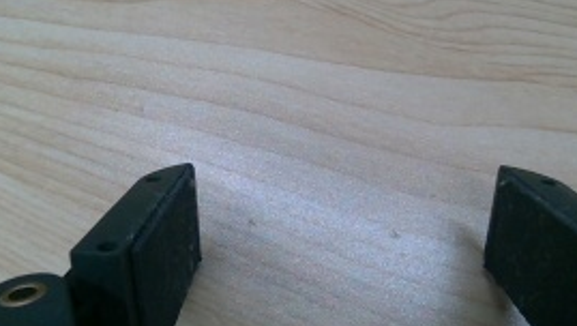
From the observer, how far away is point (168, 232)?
0.253ft

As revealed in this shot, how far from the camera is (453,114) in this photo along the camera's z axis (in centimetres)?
12.3

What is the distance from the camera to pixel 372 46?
13.6 cm

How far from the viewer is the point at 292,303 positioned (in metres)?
0.10

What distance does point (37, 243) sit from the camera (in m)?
0.11

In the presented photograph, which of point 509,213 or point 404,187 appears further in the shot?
point 404,187

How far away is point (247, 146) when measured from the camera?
12.0 centimetres

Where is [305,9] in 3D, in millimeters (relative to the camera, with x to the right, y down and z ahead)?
(5, -47, 144)

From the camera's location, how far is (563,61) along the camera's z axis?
0.430 feet

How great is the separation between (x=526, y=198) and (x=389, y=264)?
3.6 centimetres

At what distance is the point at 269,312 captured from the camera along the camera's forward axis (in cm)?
9.9

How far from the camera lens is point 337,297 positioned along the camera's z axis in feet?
0.33

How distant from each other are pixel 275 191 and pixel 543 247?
0.06 metres

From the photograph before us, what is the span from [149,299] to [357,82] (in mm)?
84

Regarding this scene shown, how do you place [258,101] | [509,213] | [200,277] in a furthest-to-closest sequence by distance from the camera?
[258,101] > [200,277] > [509,213]

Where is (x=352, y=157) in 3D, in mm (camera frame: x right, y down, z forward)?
(16, -1, 117)

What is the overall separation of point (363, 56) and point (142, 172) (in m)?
0.07

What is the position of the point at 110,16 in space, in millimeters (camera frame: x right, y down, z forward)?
(-54, -44, 145)

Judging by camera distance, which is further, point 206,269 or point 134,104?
point 134,104

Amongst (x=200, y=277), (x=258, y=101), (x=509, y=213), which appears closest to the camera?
(x=509, y=213)

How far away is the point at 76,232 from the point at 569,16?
15.1 centimetres

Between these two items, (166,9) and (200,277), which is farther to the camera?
(166,9)

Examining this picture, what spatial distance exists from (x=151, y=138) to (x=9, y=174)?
35mm
